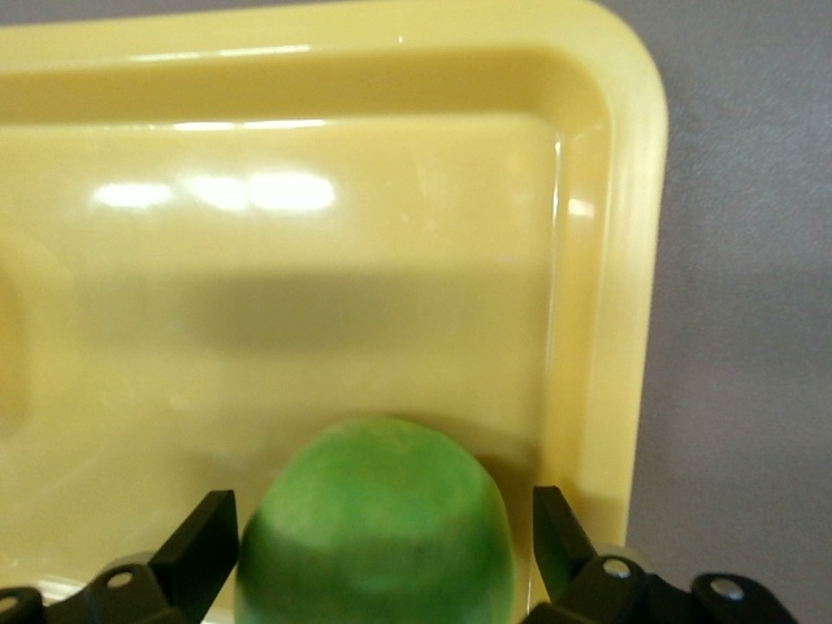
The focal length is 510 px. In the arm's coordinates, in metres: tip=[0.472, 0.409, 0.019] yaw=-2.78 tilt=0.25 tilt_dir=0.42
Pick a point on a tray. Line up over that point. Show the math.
Tray: pixel (287, 221)
Where the gripper would land: (386, 497)
Gap right in the image ~ -0.038 m
Gap up in the image ~ 0.090 m
Image right, in the arm's axes = (cos(yaw), sin(yaw)) = (cos(-2.78), sin(-2.78)) = (-0.935, -0.354)
Image up, in the arm's axes = (-sin(yaw), cos(yaw)) = (0.354, -0.935)
Move = gap right * image right + gap up * image up = -0.038 * (-0.935, -0.354) + 0.090 * (0.354, -0.935) = (0.067, -0.071) m
Target = tip + move = (0.472, 0.409) + (0.067, -0.071) = (0.539, 0.338) m
Length of the move = sqrt(0.067**2 + (-0.071)**2) = 0.098 m
Already lined up (within 0.02 m)? 0.098 >= 0.02, so no
